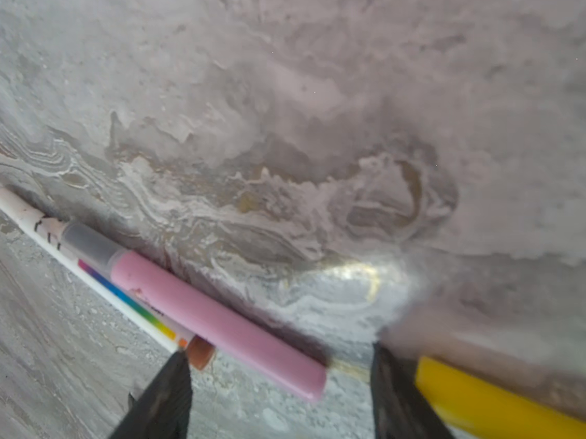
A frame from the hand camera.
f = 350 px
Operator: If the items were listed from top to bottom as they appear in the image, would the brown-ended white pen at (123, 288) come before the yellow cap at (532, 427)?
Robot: yes
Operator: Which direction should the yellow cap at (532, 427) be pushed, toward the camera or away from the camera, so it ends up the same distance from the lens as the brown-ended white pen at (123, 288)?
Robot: away from the camera
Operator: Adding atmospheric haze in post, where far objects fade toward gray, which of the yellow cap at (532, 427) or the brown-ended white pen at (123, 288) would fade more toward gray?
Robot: the brown-ended white pen
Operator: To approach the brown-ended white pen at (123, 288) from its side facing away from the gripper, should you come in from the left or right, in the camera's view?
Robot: left
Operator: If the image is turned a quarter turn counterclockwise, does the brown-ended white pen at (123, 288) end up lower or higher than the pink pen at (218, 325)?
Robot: lower
